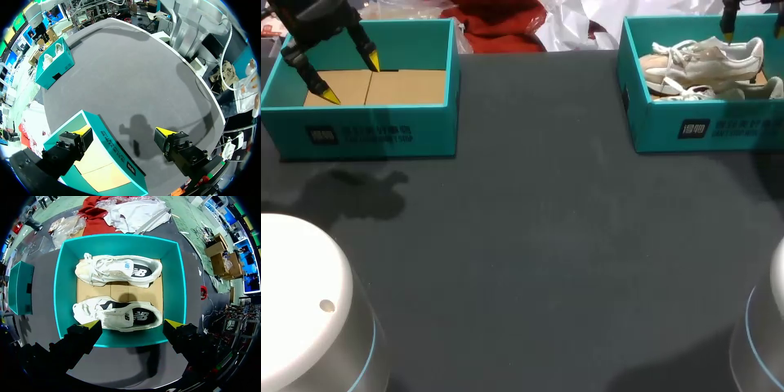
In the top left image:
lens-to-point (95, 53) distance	50 cm.
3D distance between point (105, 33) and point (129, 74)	50 cm.
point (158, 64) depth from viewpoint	45 cm.
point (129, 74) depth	43 cm.
